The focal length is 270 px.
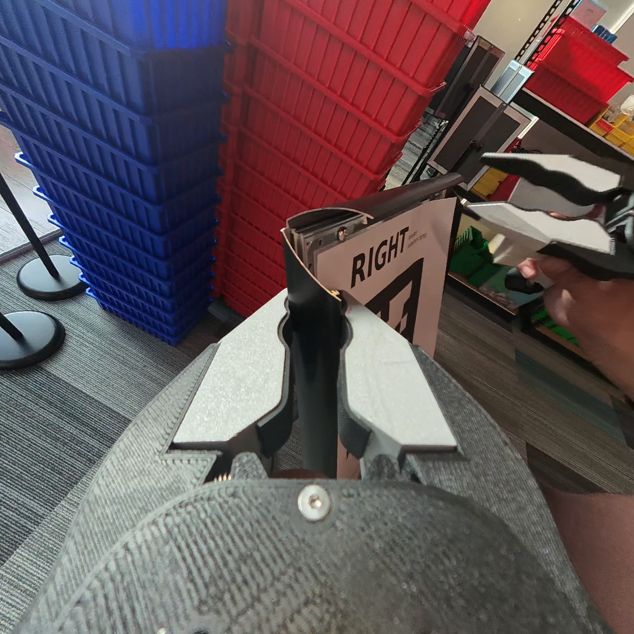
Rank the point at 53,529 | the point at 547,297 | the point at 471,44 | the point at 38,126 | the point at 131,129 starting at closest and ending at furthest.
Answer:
the point at 547,297
the point at 131,129
the point at 38,126
the point at 53,529
the point at 471,44

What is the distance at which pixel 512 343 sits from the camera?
210.5cm

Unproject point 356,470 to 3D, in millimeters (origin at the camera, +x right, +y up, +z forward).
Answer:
(35, -135, 235)

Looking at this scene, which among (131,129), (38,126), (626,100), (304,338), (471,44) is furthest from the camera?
(626,100)

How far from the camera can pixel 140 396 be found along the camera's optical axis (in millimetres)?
1044

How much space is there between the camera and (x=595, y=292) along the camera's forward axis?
23.4 cm

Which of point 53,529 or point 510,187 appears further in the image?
point 510,187

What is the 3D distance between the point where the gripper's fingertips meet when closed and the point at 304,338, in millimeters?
40

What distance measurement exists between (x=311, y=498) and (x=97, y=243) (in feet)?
3.431

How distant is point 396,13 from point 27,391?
1.487 meters

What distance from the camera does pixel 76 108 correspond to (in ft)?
1.690

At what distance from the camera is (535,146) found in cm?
197.4

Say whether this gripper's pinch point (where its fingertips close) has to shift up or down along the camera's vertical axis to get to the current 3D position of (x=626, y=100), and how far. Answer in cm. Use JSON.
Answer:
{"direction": "up", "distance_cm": 124.9}

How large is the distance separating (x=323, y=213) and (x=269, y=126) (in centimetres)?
77.5

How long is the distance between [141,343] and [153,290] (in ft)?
1.270

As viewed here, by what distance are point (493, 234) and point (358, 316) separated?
9.404 ft

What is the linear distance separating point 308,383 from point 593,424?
9.050 ft

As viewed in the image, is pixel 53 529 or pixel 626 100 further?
pixel 626 100

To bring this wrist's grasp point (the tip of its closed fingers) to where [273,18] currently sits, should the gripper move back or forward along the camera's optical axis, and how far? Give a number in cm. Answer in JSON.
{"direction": "forward", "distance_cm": 41.6}

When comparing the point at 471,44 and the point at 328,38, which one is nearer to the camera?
the point at 328,38

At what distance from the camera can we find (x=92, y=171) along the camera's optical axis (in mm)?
604

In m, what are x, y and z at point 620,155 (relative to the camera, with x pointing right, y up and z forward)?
(1.559, 0.831, 1.365)

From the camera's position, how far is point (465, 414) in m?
0.070

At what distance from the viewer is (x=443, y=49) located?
0.493 meters

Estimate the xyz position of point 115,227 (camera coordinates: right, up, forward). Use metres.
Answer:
(-0.553, 0.246, 0.731)

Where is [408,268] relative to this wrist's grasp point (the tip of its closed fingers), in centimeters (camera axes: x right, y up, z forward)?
(7.7, 2.6, 6.9)

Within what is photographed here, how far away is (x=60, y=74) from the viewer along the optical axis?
1.525ft
